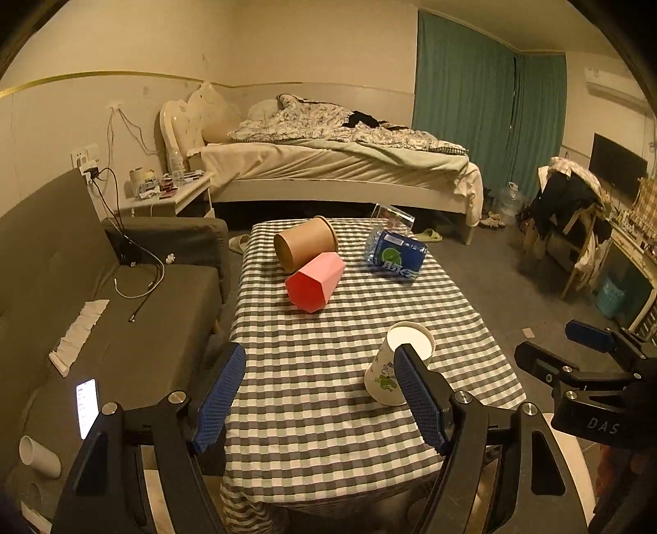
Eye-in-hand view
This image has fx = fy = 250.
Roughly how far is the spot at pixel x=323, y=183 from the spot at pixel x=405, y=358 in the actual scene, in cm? 145.6
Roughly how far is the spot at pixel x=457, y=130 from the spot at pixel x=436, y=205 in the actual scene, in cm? 196.9
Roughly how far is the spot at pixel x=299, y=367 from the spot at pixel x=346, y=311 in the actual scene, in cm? 12.0
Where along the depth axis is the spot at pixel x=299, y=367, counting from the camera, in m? 0.300
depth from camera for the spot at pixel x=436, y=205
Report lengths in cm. 149.8
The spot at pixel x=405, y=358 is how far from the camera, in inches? 4.1
